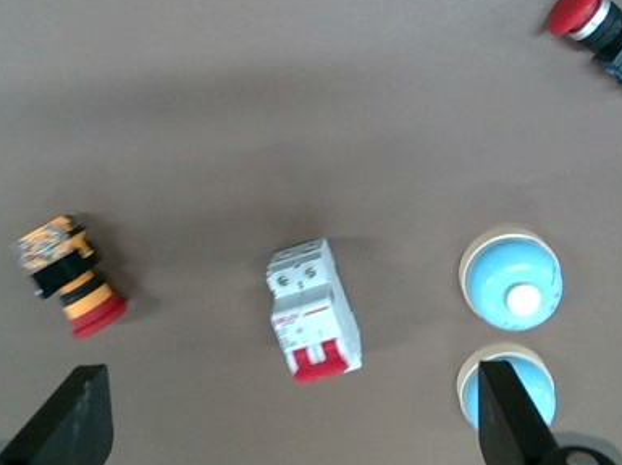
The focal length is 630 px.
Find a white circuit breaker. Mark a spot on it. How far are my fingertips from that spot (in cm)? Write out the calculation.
Where the fingertips would meet: pixel (293, 373), depth ≈ 16.4 cm
White circuit breaker: pixel (315, 322), depth ≈ 35.7 cm
Forward = object depth - fingertip depth = 35.7 - 16.4 = 19.3 cm
Right of the fingertips ≈ 0.0 cm
Down from the fingertips ≈ 4.1 cm
Straight-line distance = √(forward² + right² + down²) = √(19.3² + 0.0² + 4.1²) = 19.7 cm
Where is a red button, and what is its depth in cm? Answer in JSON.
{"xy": [574, 10], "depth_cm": 35.0}
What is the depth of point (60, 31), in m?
0.391
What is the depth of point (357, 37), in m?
0.386
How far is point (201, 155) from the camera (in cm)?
40.5
